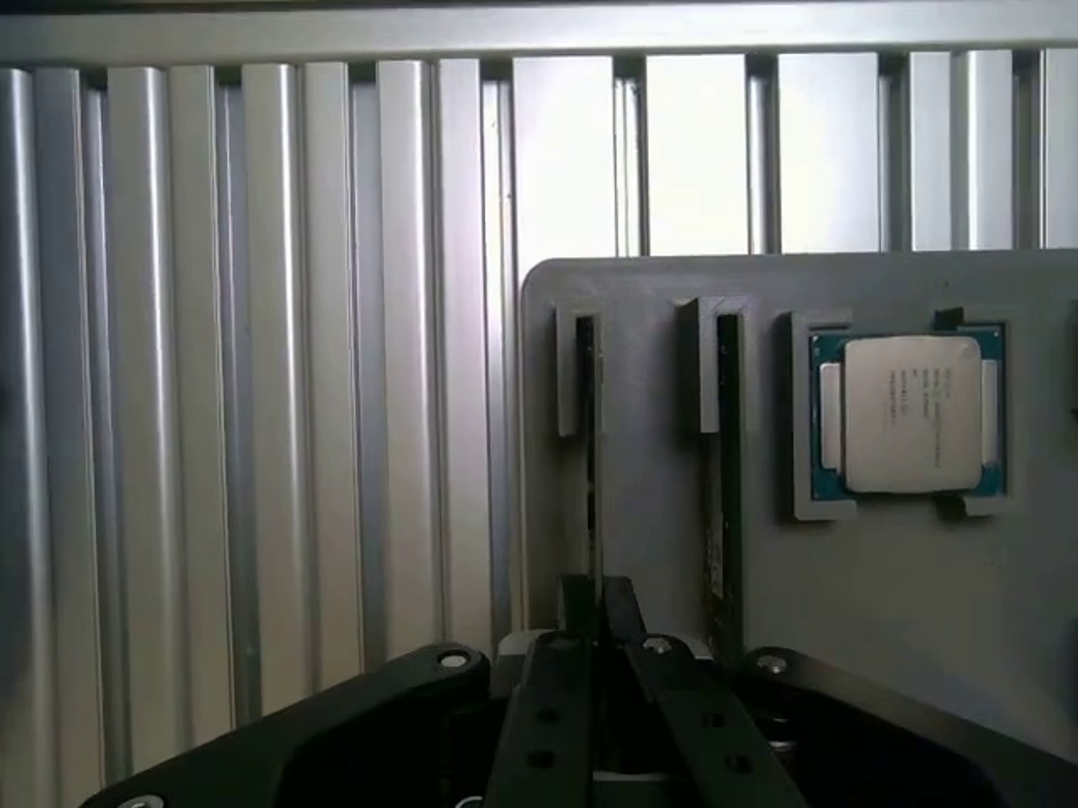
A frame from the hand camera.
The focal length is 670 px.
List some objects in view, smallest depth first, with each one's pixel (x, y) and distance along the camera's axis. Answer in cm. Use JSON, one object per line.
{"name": "silver CPU processor", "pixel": [901, 413], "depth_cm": 17.6}
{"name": "gray plastic tray", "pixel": [974, 618], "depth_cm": 19.1}

